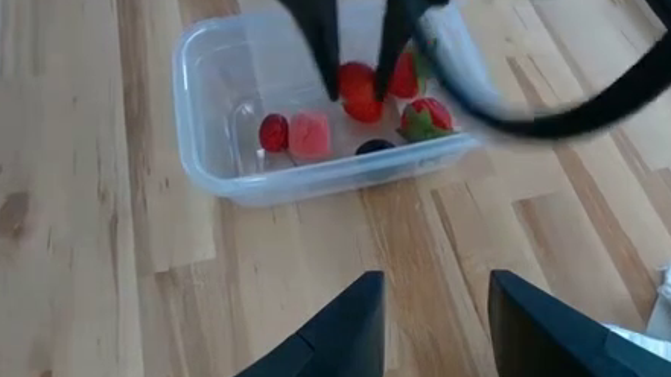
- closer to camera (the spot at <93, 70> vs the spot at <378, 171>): The spot at <378, 171>
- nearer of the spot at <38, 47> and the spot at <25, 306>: The spot at <25, 306>
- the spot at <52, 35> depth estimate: 37.6 cm
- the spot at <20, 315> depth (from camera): 27.5 cm
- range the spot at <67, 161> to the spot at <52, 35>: 11.2 cm
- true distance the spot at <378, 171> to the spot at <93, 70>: 21.4 cm
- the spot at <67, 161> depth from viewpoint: 32.2 cm
